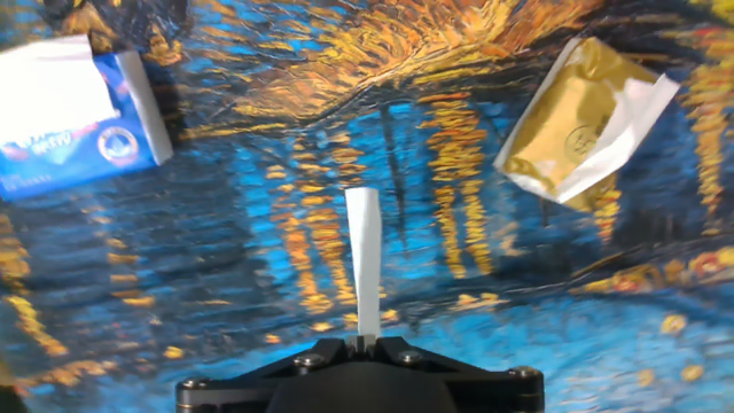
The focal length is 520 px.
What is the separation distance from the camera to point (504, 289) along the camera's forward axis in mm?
550

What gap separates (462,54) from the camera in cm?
47.4

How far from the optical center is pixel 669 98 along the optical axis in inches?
15.81

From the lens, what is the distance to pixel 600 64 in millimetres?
433

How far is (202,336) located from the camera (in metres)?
0.55

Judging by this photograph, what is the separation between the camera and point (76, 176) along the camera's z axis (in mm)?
445

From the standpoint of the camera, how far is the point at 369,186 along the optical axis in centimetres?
50.8

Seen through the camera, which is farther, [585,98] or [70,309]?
[70,309]

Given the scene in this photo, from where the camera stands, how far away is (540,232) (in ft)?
1.75

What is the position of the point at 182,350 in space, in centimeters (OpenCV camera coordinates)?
(-19.9, 15.8, 55.2)

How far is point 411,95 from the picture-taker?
0.48m

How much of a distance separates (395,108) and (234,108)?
14.9 cm

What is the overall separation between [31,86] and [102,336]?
0.26 metres

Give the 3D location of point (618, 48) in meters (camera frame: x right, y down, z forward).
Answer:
(0.229, -0.141, 0.481)

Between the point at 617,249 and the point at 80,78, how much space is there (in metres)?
0.53

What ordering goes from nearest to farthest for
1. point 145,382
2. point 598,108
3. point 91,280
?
1. point 598,108
2. point 91,280
3. point 145,382

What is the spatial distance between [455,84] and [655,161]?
0.22 m

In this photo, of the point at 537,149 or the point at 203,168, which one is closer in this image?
the point at 537,149

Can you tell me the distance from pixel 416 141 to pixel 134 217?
11.12 inches

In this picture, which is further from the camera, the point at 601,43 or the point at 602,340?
the point at 602,340

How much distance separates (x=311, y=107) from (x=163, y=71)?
0.440ft

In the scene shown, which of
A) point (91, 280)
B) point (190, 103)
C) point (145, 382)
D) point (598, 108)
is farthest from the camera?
point (145, 382)

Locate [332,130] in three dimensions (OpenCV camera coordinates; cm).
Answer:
(-3.6, -6.7, 48.9)
